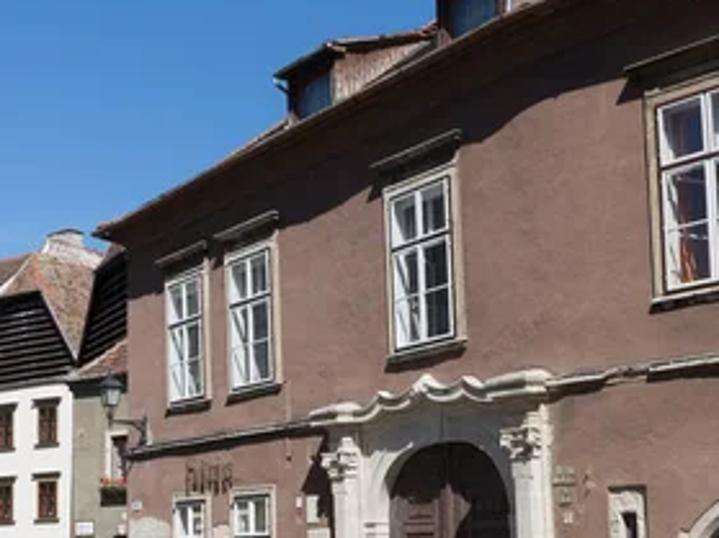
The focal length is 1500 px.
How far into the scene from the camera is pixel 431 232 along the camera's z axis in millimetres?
17277

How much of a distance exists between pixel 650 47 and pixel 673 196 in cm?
148

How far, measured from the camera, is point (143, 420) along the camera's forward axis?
2407cm

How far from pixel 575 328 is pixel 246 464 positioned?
7215mm

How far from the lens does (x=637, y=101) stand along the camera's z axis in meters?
14.4

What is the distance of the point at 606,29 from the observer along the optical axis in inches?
580

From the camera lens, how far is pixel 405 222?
58.7ft

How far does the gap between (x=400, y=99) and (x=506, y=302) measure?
10.7ft

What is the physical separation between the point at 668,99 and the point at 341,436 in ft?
20.7

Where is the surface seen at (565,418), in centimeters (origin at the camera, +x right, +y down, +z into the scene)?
(205, 149, 1489)

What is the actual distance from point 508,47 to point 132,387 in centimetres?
1077

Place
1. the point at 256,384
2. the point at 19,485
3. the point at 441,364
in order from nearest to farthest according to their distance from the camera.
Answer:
the point at 441,364 → the point at 256,384 → the point at 19,485

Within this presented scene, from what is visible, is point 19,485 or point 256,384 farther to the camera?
point 19,485

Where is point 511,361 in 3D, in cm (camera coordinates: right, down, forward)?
(160, 98, 1575)

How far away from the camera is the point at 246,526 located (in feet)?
67.9

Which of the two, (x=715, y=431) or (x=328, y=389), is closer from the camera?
(x=715, y=431)

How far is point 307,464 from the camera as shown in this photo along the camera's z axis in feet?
63.1

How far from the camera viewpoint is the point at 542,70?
15.6 m

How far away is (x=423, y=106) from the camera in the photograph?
57.3ft

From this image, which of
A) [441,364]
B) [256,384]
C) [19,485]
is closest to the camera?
[441,364]

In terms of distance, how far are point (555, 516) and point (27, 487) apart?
34.6 metres

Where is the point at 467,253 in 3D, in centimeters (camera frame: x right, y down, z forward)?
(119, -17, 1652)

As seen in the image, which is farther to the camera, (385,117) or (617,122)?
(385,117)
